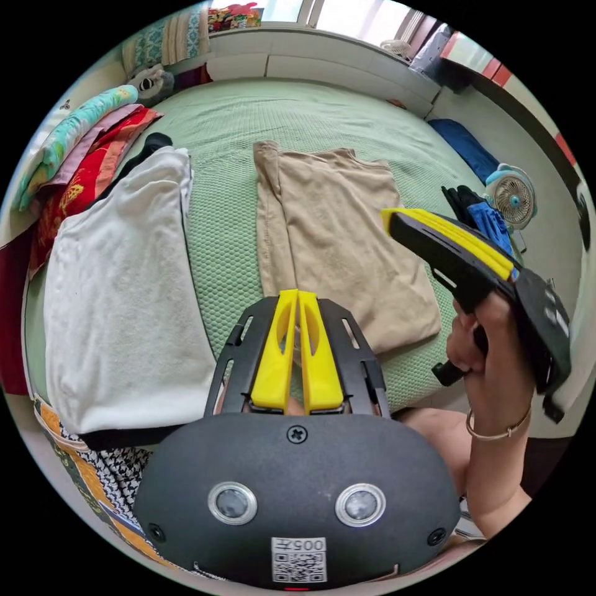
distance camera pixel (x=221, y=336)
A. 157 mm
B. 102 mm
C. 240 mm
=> C
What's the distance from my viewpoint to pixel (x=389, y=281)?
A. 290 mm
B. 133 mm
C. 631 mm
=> A
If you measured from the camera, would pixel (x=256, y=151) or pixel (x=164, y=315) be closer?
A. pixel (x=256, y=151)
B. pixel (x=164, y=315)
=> B
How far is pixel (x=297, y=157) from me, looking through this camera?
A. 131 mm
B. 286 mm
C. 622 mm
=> B
